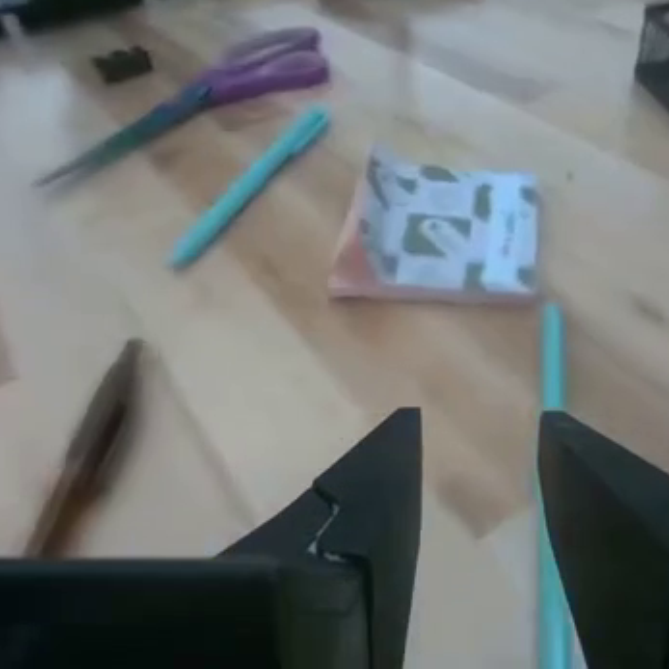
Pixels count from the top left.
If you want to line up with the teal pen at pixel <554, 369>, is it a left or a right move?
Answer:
Right
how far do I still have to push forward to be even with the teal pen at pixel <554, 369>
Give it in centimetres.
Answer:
8.9 cm
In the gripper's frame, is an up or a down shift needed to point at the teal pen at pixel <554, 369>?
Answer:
Down
